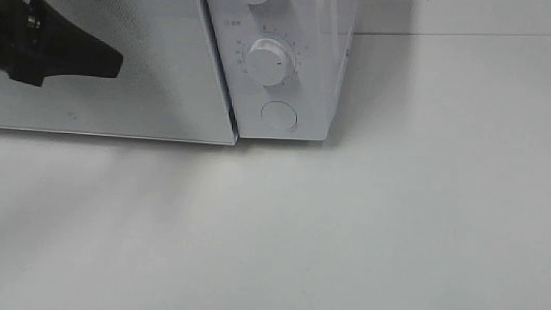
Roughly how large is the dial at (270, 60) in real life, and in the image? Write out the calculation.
Actual size ≈ 3.9 cm
Opposite edges: (247, 65), (290, 57)
Size in pixels = √((290 - 247)² + (65 - 57)²) = 44 px
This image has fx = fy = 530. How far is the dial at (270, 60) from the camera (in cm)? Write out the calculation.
Depth = focal length · actual size / size in pixels = 530 · 3.9 / 44 = 47.0 cm
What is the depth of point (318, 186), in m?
0.51
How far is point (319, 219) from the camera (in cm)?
48.3
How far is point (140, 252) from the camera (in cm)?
47.0
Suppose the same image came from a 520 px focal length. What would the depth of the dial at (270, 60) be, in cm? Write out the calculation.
Depth = focal length · actual size / size in pixels = 520 · 3.9 / 44 = 46.1 cm
